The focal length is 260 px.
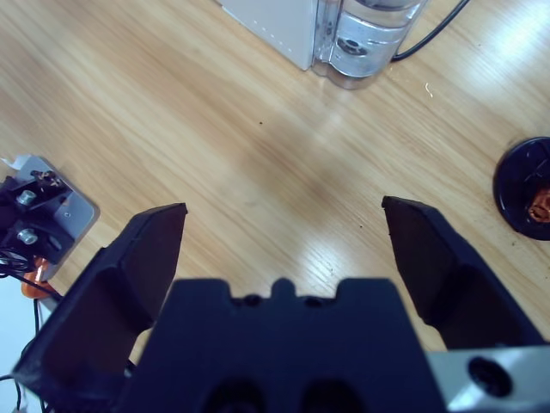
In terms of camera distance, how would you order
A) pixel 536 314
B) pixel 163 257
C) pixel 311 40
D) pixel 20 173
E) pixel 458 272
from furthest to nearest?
1. pixel 20 173
2. pixel 536 314
3. pixel 311 40
4. pixel 163 257
5. pixel 458 272

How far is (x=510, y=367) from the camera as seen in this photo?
0.044m

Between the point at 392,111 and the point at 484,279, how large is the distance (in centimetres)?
26.3

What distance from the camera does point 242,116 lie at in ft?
0.950

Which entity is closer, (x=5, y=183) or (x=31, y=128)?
(x=5, y=183)

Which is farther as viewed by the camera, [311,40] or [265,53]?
[265,53]

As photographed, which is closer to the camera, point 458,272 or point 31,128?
point 458,272

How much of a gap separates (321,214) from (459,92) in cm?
20.2

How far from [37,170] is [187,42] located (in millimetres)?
216

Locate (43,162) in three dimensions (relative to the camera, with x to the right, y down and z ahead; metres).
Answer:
(-0.279, -0.066, 0.293)

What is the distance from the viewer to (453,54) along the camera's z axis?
27.9 cm

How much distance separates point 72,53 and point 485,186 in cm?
50.5

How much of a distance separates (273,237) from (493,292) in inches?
9.08

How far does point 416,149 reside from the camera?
0.280 metres

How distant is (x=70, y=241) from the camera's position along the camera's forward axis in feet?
0.947

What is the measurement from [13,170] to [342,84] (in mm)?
405

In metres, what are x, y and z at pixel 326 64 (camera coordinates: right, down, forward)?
(0.047, -0.160, 0.265)

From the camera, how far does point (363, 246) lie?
28.0cm

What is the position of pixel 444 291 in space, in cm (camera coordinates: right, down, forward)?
(4.9, 2.2, 7.7)

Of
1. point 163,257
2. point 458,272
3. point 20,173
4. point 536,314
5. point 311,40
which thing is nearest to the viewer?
point 458,272

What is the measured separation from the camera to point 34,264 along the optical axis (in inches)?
10.85

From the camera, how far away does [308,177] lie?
0.934 ft

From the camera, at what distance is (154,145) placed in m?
0.294
